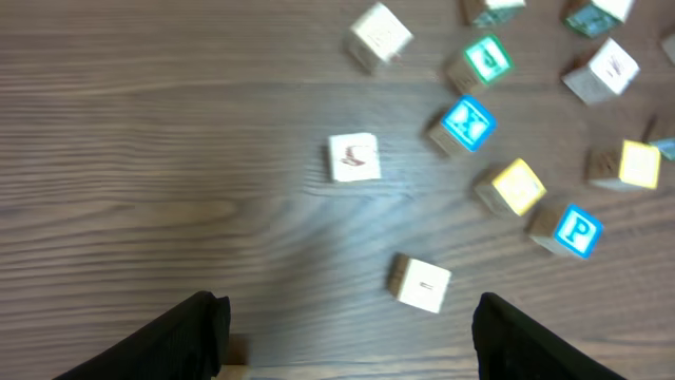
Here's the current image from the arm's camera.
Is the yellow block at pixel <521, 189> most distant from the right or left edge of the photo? Left.
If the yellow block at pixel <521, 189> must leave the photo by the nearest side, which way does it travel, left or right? Right.
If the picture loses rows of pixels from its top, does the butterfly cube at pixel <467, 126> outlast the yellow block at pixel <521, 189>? No.
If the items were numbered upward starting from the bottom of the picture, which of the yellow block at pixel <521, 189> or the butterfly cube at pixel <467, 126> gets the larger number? The butterfly cube.
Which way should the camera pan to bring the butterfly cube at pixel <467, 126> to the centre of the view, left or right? Right.
